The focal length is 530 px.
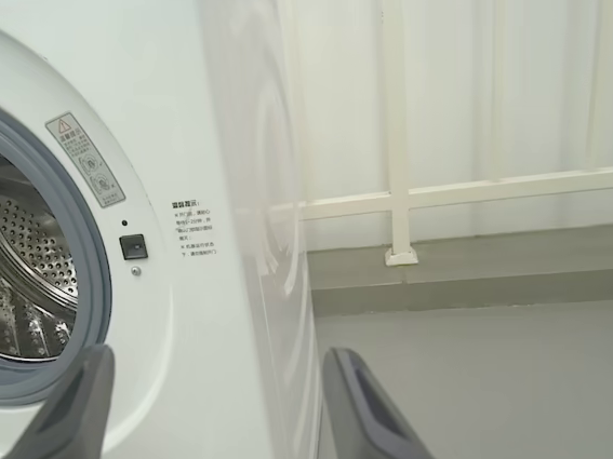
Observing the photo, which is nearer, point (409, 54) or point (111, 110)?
point (111, 110)

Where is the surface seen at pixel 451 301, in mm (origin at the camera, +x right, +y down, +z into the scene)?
(307, 161, 1229)

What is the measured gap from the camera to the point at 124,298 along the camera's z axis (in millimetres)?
451

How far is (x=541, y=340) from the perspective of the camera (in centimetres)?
109.0

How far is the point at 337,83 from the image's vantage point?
1.18 metres

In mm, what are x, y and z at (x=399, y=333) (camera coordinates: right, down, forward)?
(190, 221, 1164)

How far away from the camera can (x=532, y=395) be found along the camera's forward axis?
0.93m

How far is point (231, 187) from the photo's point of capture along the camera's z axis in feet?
1.31

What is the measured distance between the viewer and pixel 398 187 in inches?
47.51

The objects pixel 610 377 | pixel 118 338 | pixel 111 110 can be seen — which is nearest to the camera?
pixel 111 110

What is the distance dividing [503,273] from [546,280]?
0.08m

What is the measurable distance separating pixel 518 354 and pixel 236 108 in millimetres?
838

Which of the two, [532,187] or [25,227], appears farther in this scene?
[532,187]

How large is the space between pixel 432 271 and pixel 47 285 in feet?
2.71

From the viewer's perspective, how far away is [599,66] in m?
1.14

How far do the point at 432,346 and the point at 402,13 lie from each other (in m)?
0.67

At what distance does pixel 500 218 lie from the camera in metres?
1.34

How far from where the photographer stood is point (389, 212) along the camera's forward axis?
1.28 metres

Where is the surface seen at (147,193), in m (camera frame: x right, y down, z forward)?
(-0.121, -0.028, 0.397)

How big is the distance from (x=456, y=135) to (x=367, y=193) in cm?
21.7

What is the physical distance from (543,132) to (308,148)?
47.3cm

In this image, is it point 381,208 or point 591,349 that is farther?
point 381,208

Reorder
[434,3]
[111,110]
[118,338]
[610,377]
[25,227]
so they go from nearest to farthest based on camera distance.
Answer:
[111,110] < [118,338] < [25,227] < [610,377] < [434,3]
